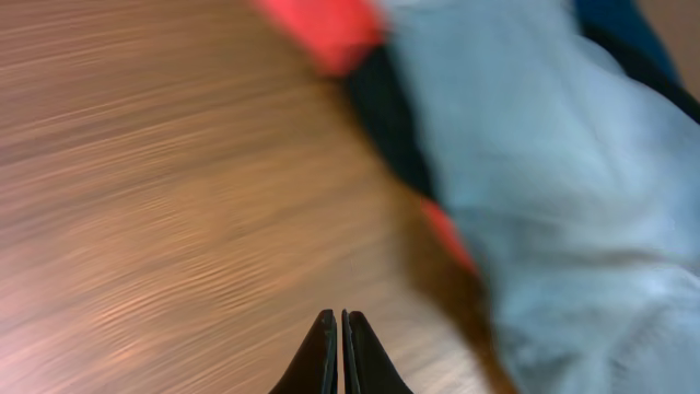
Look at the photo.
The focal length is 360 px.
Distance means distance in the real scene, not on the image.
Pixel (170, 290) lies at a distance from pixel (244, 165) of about 101 mm.
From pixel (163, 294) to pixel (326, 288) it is 111 mm.
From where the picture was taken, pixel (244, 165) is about 270 mm away.
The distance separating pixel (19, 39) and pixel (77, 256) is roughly 159 mm.
